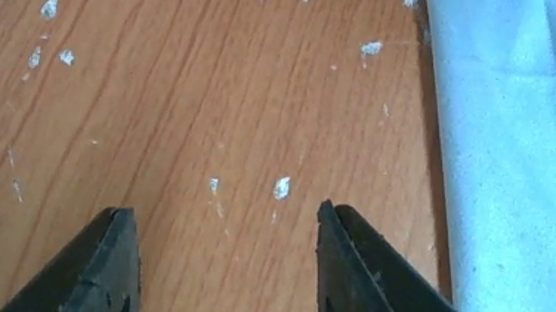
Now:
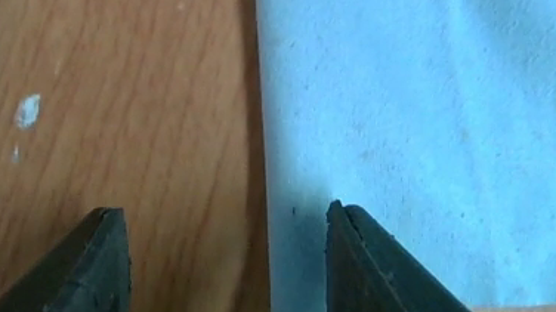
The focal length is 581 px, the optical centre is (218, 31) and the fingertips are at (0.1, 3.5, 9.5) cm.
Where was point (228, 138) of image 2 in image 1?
[416, 215]
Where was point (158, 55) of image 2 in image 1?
[367, 155]
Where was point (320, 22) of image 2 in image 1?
[488, 141]
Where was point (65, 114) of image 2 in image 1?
[307, 191]
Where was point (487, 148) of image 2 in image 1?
out of view
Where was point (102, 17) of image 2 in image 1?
[330, 127]
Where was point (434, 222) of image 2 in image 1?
out of view
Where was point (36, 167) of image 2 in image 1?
[288, 226]
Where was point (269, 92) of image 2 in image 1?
[453, 186]
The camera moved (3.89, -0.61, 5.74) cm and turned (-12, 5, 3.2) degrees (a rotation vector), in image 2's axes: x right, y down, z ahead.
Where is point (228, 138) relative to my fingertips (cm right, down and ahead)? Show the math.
In image 1: (416, 215)
Lens distortion: small
Corrected for the turn = (416, 215) rotated by (12, -5, -3.2) degrees = (360, 76)
Shift in x = 360 - 228 = 132 px
Pixels from centre = 360 - 218 = 142 px
Depth = (focal length * move right - pixels from centre * move ahead) / shift = (581 * 3.89 - 142 * 5.74) / 132 = (2260.09 - 815.08) / 132 = 1445.01 / 132 = 10.9 cm
Right of the camera = (x - centre x) * depth / focal length = (228 - 218) * 10.9 / 581 = 0.2 cm
Down from the camera = (y - centre y) * depth / focal length = (138 - 31) * 10.9 / 581 = 2.0 cm
From the fingertips = (right, down, depth) - fingertips = (0.2, 2.0, 10.9) - (0.1, 3.5, 9.5) = (0.1, -1.5, 1.4) cm
Would closing now pinch that exact spot? no
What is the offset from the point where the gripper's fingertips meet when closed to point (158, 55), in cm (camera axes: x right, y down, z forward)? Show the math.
In image 1: (367, 155)
Lens distortion: small
Corrected for the turn = (367, 155) rotated by (12, -5, -3.2) degrees = (314, 24)
Shift in x = 314 - 158 = 156 px
Pixels from centre = 314 - 218 = 96 px
Depth = (focal length * move right - pixels from centre * move ahead) / shift = (581 * 3.89 - 96 * 5.74) / 156 = (2260.09 - 551.04) / 156 = 1709.05 / 156 = 11.0 cm
Right of the camera = (x - centre x) * depth / focal length = (158 - 218) * 11.0 / 581 = -1.1 cm
Down from the camera = (y - centre y) * depth / focal length = (55 - 31) * 11.0 / 581 = 0.5 cm
From the fingertips = (right, down, depth) - fingertips = (-1.1, 0.5, 11.0) - (0.1, 3.5, 9.5) = (-1.2, -3.0, 1.5) cm
Would closing now pinch that exact spot? no
